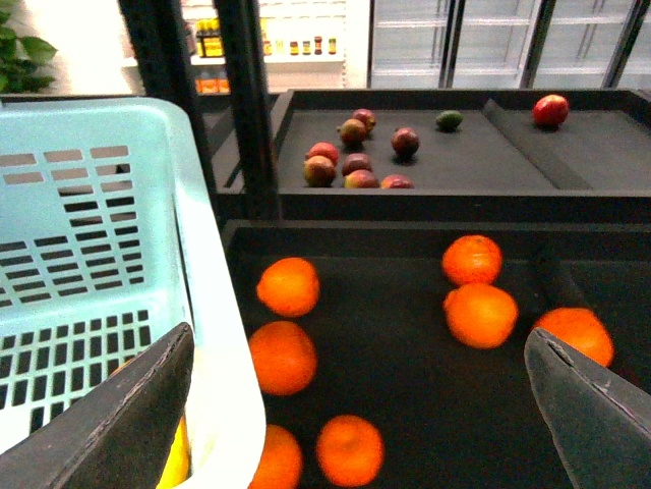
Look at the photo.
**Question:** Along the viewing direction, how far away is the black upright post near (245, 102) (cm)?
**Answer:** 39.9cm.

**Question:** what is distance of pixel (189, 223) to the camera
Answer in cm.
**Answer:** 22.3cm.

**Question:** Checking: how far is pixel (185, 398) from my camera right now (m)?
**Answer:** 0.095m.

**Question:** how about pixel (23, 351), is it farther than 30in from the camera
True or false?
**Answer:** False.

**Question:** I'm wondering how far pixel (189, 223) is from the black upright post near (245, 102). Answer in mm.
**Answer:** 219mm.

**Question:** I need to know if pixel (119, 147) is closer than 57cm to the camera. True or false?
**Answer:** True.

